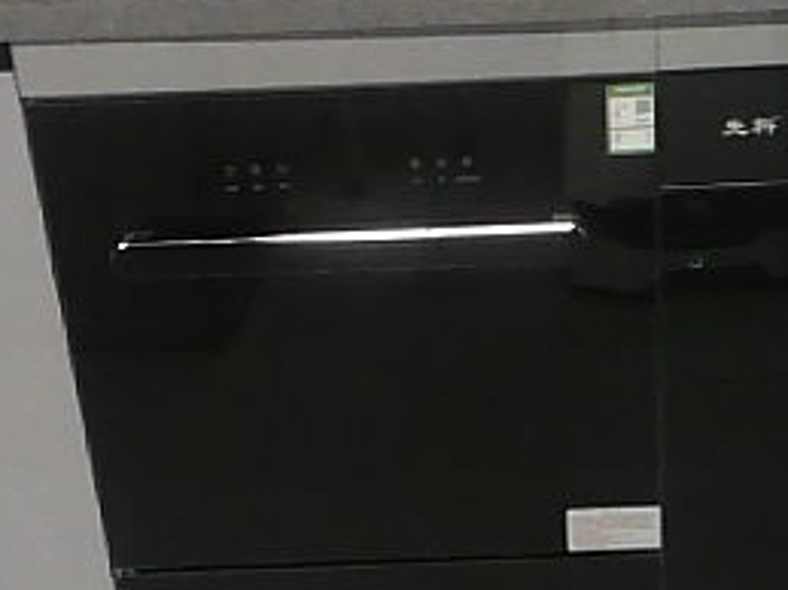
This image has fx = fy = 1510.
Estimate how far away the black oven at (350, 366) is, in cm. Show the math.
Actual size ≈ 56.6 cm
Edge pixels: (78, 377), (653, 354)
Size in pixels = √((653 − 78)² + (377 − 354)²) = 575 px
Depth = focal length × actual size / size in pixels = 1510 × 56.6 / 575 = 148.6 cm
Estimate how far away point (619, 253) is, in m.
1.445
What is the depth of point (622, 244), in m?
1.441
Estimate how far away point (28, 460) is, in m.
1.535
